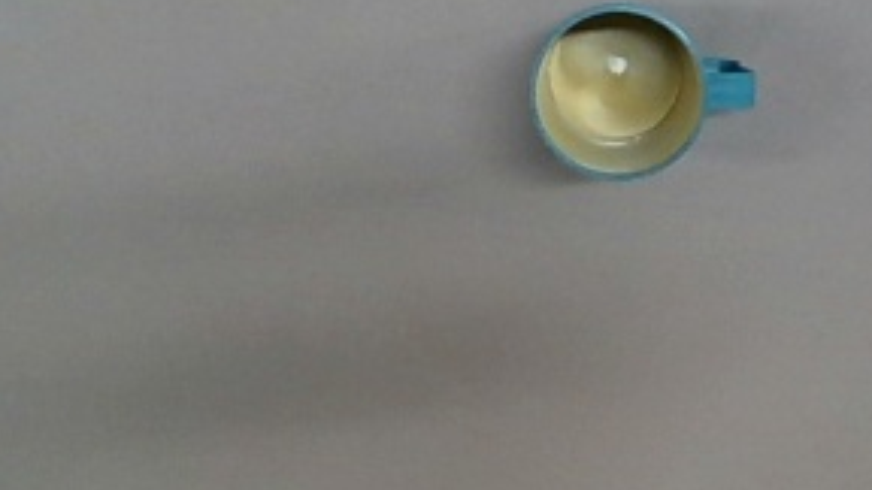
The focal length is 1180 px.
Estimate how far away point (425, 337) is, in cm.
66.5
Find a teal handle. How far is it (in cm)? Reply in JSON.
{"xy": [728, 80], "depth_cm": 61.1}
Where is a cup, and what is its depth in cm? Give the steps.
Position in the image: (625, 89)
Edge pixels: (580, 13), (681, 153)
Apparent size = √((681 - 580)² + (153 - 13)²) = 173 px
Physical size ≈ 9.2 cm
Distance from the camera = focal length · physical size / apparent size = 1180 · 9.2 / 173 = 62.8 cm
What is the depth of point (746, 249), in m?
0.655
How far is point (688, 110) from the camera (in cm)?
60.9
